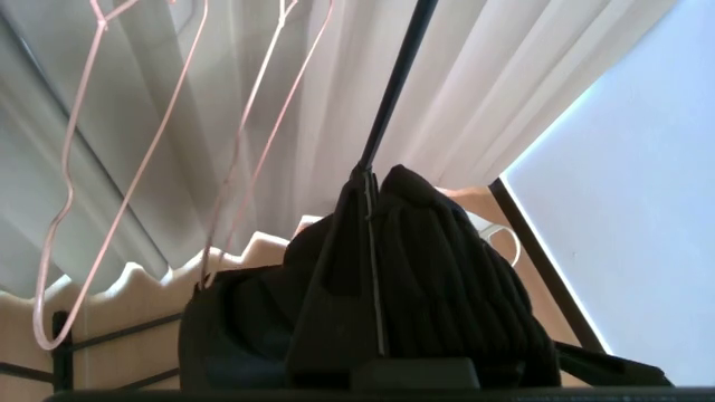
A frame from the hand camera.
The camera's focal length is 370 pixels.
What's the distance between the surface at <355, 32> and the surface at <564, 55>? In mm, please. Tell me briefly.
662 mm
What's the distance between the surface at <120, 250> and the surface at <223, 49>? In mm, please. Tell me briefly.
784 mm
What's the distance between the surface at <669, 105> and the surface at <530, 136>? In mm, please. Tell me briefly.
457 mm
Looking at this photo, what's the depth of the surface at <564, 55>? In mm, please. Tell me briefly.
That's 1036 mm.
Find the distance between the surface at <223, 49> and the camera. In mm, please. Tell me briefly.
655 mm.
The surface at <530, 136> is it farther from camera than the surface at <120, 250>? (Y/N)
Y.
